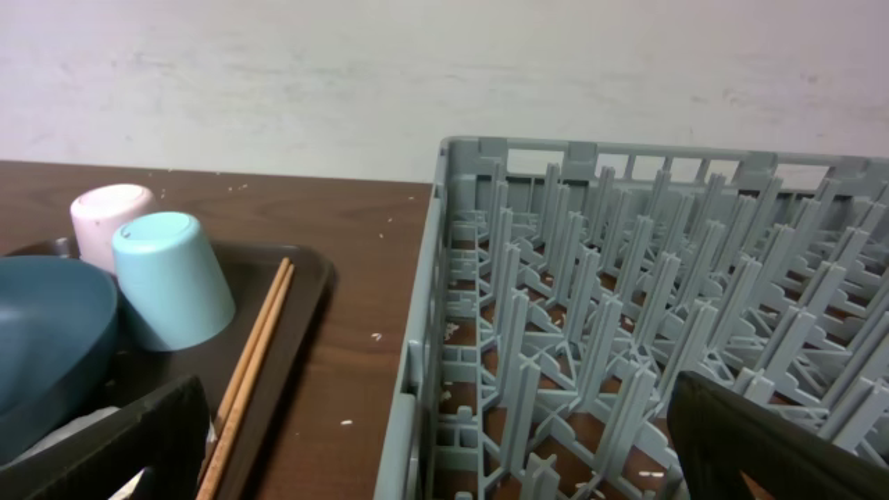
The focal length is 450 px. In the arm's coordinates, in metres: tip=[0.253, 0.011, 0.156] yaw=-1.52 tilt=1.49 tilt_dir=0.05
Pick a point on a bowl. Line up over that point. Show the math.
Bowl: pixel (57, 290)
Going straight down, the gripper lands: below the picture
Offset right in the picture ≈ -0.295 m
Offset up in the picture ≈ 0.215 m
Picture right, in the arm's axes = (cos(yaw), sin(yaw)) = (cos(-1.52), sin(-1.52)) = (0.051, -0.999)
Picture up, in the arm's axes = (-sin(yaw), cos(yaw)) = (0.999, 0.051)
Move = offset right × picture right + offset up × picture up = -0.295 × (0.051, -0.999) + 0.215 × (0.999, 0.051) = (0.200, 0.306) m
Goal = tip + move = (0.253, 0.011) + (0.200, 0.306) = (0.453, 0.317) m
Distance to move = √(0.200² + 0.306²) = 0.366 m
Lined up to begin with (within 0.02 m)? 0.366 ≥ 0.02, so no
